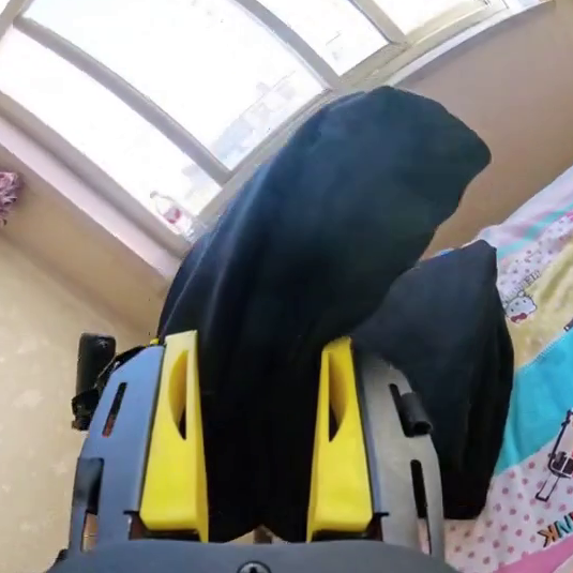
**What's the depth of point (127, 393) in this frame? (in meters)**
0.077 m

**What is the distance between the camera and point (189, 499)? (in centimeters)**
5.2 cm

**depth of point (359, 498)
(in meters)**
0.056 m

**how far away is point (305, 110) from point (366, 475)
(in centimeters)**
110.7 cm

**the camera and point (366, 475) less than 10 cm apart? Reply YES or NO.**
YES

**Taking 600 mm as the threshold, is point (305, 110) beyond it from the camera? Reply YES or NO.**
YES

